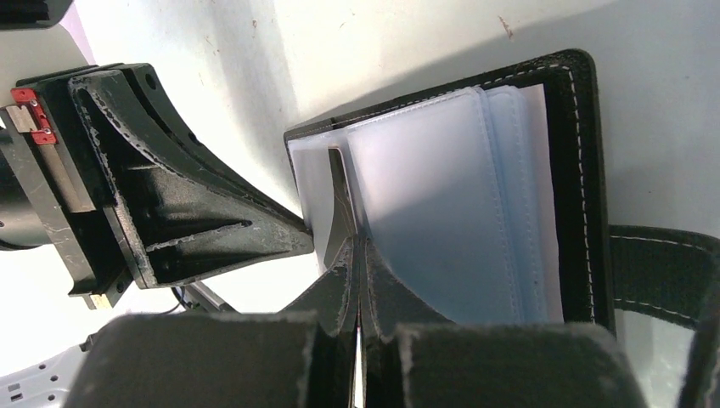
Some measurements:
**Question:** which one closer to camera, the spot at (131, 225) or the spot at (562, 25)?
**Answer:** the spot at (562, 25)

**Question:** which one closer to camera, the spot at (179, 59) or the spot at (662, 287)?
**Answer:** the spot at (662, 287)

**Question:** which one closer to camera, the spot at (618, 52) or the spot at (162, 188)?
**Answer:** the spot at (618, 52)

